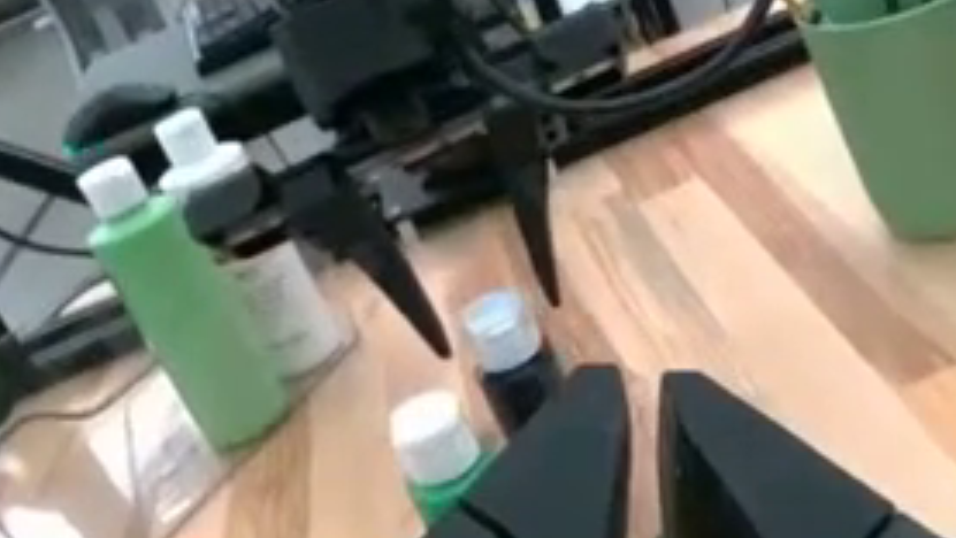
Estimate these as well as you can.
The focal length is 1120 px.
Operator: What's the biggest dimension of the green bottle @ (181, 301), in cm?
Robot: About 16.8 centimeters
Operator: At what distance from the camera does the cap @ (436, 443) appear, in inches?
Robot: About 14.9 inches
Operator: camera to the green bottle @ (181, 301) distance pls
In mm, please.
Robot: About 584 millimeters
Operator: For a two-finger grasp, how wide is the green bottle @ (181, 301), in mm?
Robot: About 51 millimeters
